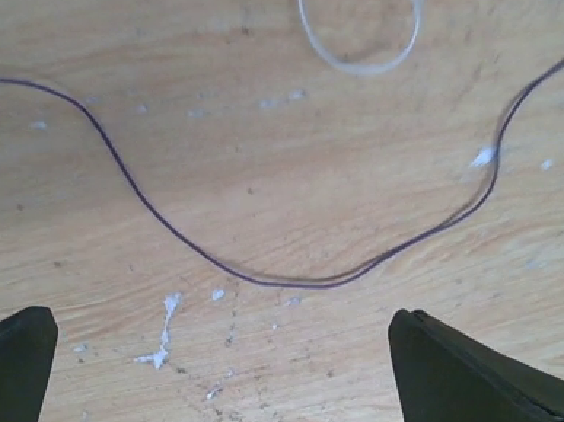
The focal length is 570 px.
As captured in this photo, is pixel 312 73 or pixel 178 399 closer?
pixel 178 399

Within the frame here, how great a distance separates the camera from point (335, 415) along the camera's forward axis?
0.298 m

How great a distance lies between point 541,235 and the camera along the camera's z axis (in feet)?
1.059

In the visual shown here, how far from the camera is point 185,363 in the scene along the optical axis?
285 millimetres

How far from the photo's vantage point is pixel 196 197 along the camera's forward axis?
0.957ft

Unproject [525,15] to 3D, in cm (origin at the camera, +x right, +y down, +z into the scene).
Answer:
(12.9, -10.4, 32.8)

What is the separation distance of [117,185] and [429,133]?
165mm

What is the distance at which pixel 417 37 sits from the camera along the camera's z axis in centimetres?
31.7

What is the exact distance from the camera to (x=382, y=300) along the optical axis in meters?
0.305

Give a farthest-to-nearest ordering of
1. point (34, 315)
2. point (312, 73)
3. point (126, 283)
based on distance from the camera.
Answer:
point (312, 73) → point (126, 283) → point (34, 315)

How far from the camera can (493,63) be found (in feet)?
1.062

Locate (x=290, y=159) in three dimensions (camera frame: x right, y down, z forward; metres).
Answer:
(0.004, -0.026, 0.301)

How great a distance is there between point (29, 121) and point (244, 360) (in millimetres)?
163

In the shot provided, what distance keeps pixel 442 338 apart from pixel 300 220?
18.4 centimetres

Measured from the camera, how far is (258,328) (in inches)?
11.54

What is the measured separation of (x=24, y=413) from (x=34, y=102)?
0.201m

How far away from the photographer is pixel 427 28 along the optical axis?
1.045 feet

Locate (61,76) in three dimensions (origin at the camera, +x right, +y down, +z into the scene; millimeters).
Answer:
(-111, -68, 283)

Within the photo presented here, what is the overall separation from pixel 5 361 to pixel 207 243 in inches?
7.21

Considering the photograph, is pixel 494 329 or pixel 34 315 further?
pixel 494 329

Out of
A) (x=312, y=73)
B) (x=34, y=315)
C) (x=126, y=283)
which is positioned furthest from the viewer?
(x=312, y=73)

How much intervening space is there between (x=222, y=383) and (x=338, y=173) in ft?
0.410
